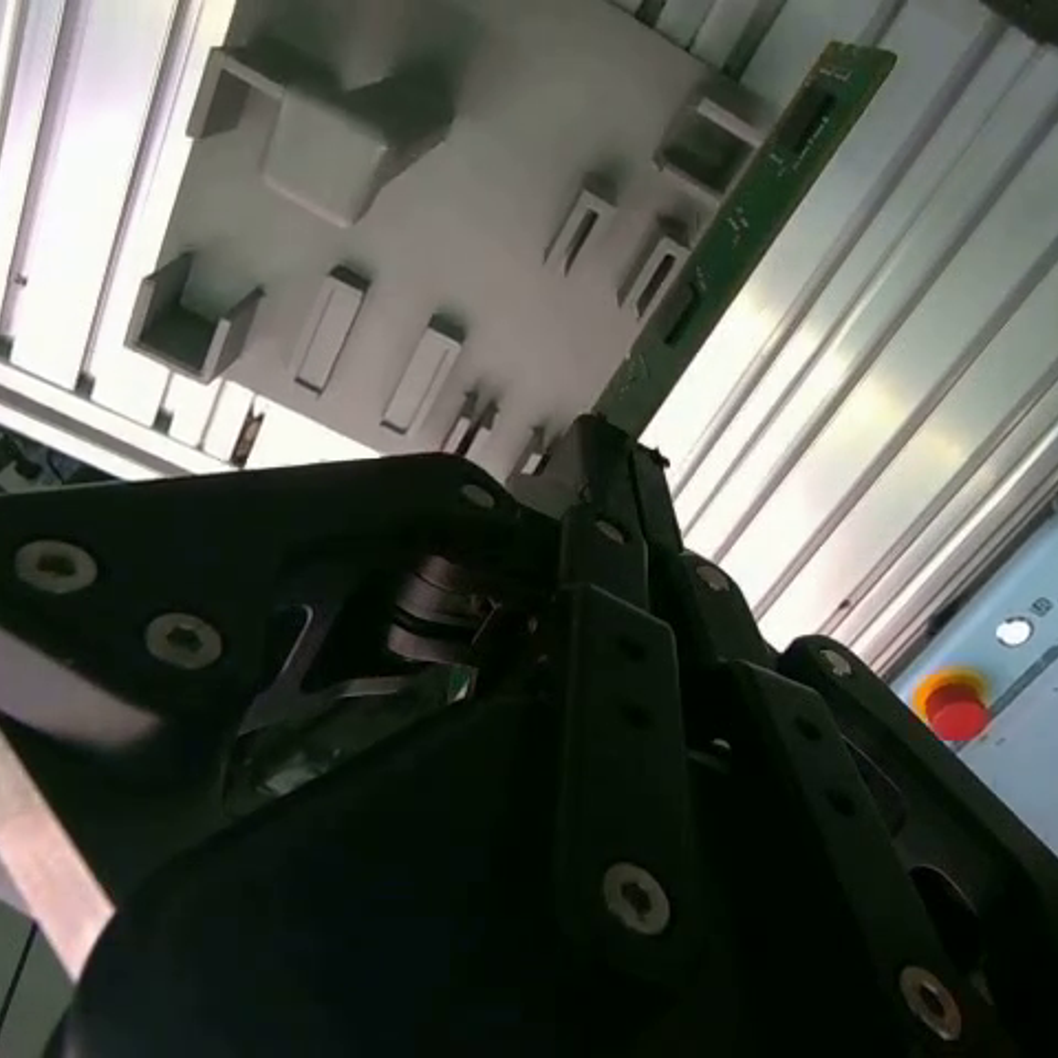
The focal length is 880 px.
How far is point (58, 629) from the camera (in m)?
0.069
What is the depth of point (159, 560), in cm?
8.1
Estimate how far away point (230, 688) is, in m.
0.072
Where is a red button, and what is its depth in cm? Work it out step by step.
Position in the image: (955, 706)
Edge pixels: (943, 686), (969, 739)
Apparent span = sqrt((969 - 943)^2 + (739 - 686)^2) = 59 px
Actual span: about 3.0 cm
Depth = focal length * actual span / apparent span = 880 * 3.0 / 59 = 44.7 cm
